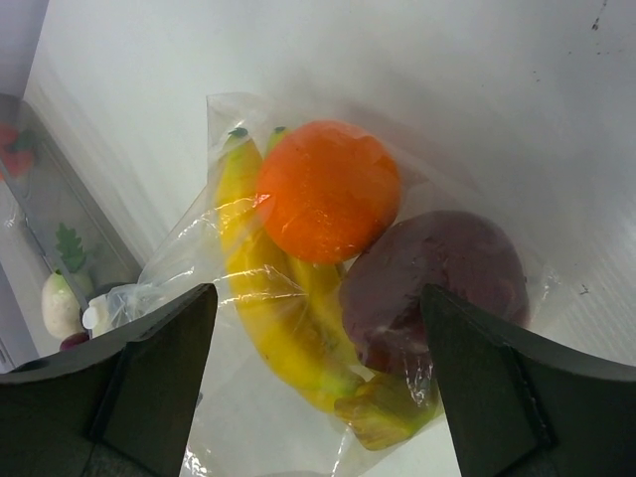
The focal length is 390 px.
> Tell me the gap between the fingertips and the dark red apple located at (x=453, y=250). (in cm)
6.4cm.
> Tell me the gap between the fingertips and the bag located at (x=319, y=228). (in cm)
4.3cm.
